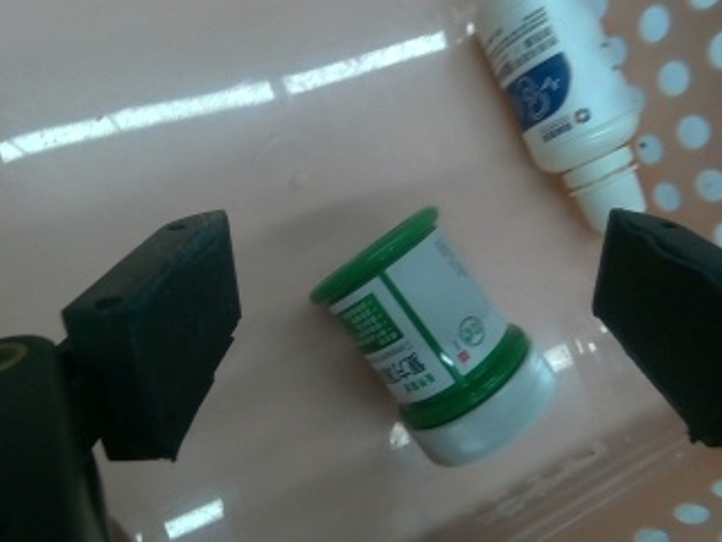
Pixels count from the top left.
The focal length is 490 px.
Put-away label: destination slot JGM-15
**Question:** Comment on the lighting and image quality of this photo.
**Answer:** The picture is a little soft and dim, with bright reflections on the shiny surface.

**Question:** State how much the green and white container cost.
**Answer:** I can't tell its price from the photo.

**Question:** How far is the small green-and-white jar @ (434, 339) from the basket floor @ (143, 170), in cm? A rough figure will do. Answer in a sentence.
**Answer:** I'd say 9 cm.

**Question:** Find the depth of the white bottle @ (547, 93). (in cm) A rough figure will do. Answer in a sentence.
**Answer:** It's roughly 13 cm from the lens.

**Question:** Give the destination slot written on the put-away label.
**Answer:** The destination slot is JGM-15.

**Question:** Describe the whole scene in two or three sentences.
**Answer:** Two containers lie in a smooth, shiny pinkish bin: a green and white one near the middle and a white plastic bottle with a blue label mark at the upper right. Dark gripper fingers reach in from the left and right sides. Parts of the bin's orange-toned surface at the right have rows of pale round dots or holes.

